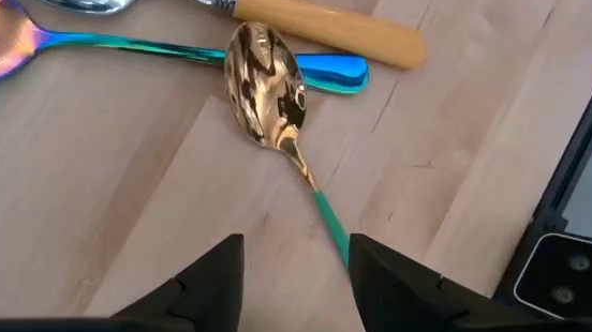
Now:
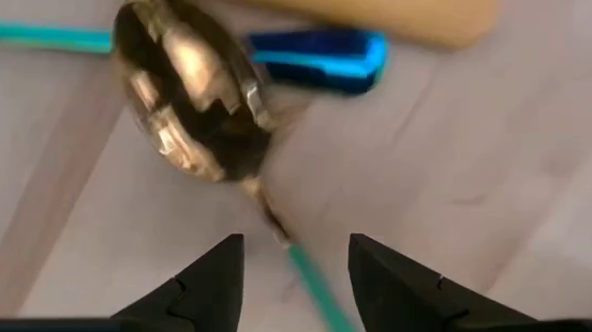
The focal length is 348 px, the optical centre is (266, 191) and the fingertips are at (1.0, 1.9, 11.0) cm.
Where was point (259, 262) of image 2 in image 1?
[293, 207]
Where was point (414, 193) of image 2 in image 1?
[388, 159]
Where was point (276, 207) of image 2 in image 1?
[306, 166]
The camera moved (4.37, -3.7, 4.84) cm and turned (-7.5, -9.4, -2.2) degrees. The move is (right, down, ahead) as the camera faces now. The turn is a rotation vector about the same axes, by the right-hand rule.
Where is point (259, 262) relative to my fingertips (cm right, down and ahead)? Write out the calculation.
In image 1: (293, 207)
Lens distortion: small
Corrected for the turn = (293, 207) rotated by (7.5, 9.4, 2.2) degrees = (352, 163)
Parallax in y = 163 − 262 = -99 px
Pixels from centre = 163 − 191 = -28 px
Depth = (focal length × move down − pixels from centre × move ahead) ÷ parallax = (348 × (-3.7) − (-28) × 4.84) ÷ (-99) = (-1287.6 − (-135.52)) ÷ (-99) = -1152.08 ÷ (-99) = 11.6 cm
Right of the camera = (x − centre x) × depth ÷ focal length = (259 − 266) × 11.6 ÷ 348 = -0.2 cm
Down from the camera = (y − centre y) × depth ÷ focal length = (262 − 191) × 11.6 ÷ 348 = 2.4 cm
Offset = (right, down, depth) − fingertips = (-0.2, 2.4, 11.6) − (1.0, 1.9, 11.0) = (-1.2, 0.5, 0.6) cm
Would closing now pinch that exact spot? yes
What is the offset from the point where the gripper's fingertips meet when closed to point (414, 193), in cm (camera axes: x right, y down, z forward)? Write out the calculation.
In image 1: (388, 159)
Lens distortion: small
Corrected for the turn = (388, 159) rotated by (7.5, 9.4, 2.2) degrees = (462, 114)
Parallax in y = 114 − 193 = -79 px
Pixels from centre = 114 − 191 = -77 px
Depth = (focal length × move down − pixels from centre × move ahead) ÷ parallax = (348 × (-3.7) − (-77) × 4.84) ÷ (-79) = (-1287.6 − (-372.68)) ÷ (-79) = -914.92 ÷ (-79) = 11.6 cm
Right of the camera = (x − centre x) × depth ÷ focal length = (414 − 266) × 11.6 ÷ 348 = 4.9 cm
Down from the camera = (y − centre y) × depth ÷ focal length = (193 − 191) × 11.6 ÷ 348 = 0.1 cm
Offset = (right, down, depth) − fingertips = (4.9, 0.1, 11.6) − (1.0, 1.9, 11.0) = (3.9, -1.8, 0.6) cm
Would closing now pinch that exact spot? maybe
